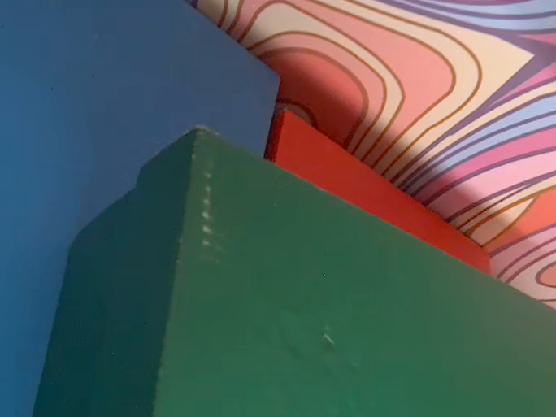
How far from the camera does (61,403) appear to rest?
0.202m

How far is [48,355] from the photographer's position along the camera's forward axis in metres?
0.231

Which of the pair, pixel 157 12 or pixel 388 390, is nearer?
pixel 388 390

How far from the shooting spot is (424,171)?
43.3 centimetres

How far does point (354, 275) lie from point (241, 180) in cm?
5.4

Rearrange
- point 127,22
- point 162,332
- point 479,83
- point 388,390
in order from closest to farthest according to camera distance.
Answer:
point 162,332 < point 388,390 < point 127,22 < point 479,83

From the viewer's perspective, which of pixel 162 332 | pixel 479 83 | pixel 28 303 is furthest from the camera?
pixel 479 83

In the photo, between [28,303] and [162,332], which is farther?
[28,303]

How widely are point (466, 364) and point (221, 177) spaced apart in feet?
0.418

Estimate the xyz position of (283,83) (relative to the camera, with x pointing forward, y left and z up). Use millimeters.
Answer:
(398, -5, 82)

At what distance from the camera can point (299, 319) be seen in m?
0.178

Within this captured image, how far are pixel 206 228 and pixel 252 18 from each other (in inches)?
8.87

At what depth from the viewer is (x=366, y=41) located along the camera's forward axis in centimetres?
35.4

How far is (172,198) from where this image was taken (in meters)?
0.176

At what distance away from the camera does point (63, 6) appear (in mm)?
289

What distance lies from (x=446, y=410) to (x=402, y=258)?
58 mm

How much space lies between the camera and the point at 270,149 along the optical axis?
1.199ft

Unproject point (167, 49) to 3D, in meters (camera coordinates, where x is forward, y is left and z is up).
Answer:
(0.323, 0.062, 0.083)

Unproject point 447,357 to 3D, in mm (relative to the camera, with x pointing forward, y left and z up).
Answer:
(215, -69, -57)

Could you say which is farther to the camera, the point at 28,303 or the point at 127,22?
the point at 127,22

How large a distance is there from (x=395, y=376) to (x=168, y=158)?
4.29 inches

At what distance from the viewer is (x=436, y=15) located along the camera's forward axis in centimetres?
32.9

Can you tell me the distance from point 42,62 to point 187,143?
0.441 feet
